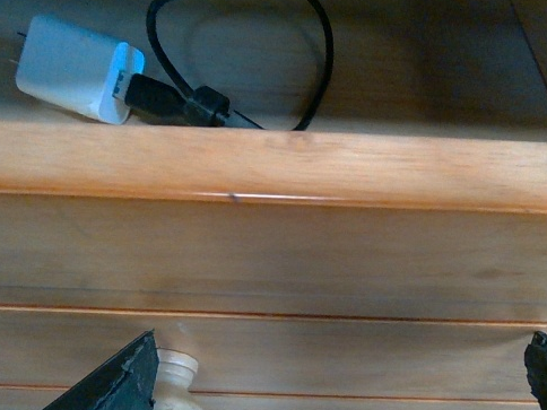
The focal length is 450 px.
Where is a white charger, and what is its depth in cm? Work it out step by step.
Location: (72, 66)
Edge pixels: (65, 108), (92, 32)
Apparent size = sqrt((92 - 65)**2 + (108 - 32)**2) = 81 px
Real size ~ 3.8 cm
Distance from the camera = focal length * real size / apparent size = 450 * 3.8 / 81 = 21.1 cm
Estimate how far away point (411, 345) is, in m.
0.107
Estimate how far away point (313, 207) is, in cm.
6.6
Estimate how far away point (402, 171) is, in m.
0.067
